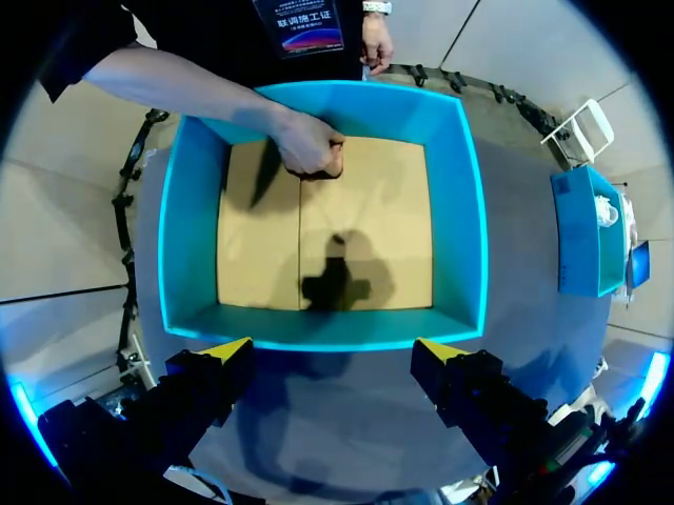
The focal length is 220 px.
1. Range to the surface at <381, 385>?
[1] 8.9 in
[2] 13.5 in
[2]
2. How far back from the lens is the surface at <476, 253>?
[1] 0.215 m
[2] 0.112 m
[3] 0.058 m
[1]
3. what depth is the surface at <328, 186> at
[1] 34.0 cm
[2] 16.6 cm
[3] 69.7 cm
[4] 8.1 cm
[1]
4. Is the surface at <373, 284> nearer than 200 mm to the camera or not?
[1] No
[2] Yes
[1]
